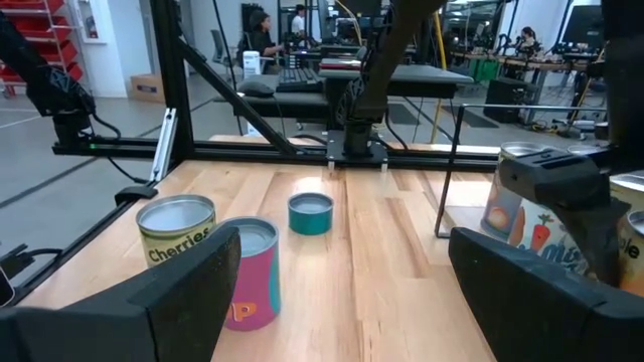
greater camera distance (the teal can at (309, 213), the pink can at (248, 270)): the teal can
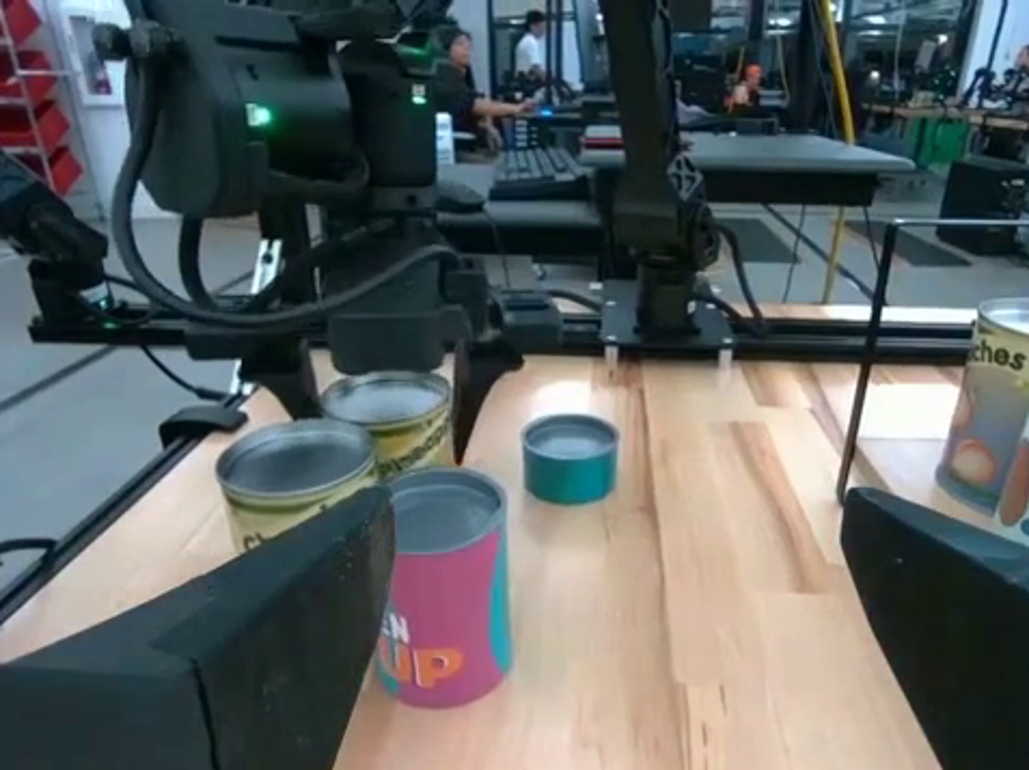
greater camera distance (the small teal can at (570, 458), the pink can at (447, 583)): the small teal can
